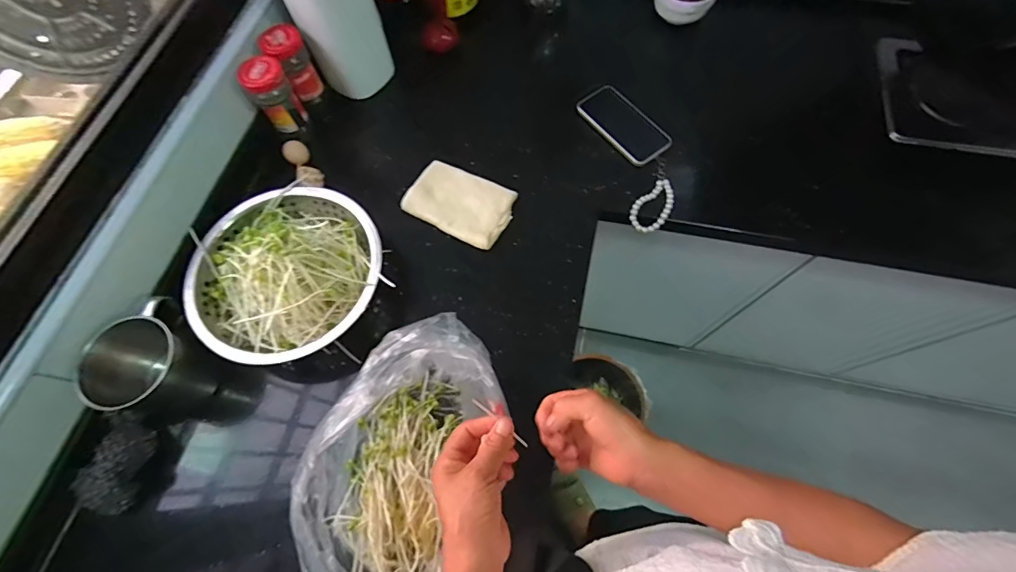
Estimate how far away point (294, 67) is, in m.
0.728
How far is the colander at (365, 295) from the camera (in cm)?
62.8
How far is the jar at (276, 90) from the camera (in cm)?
72.5
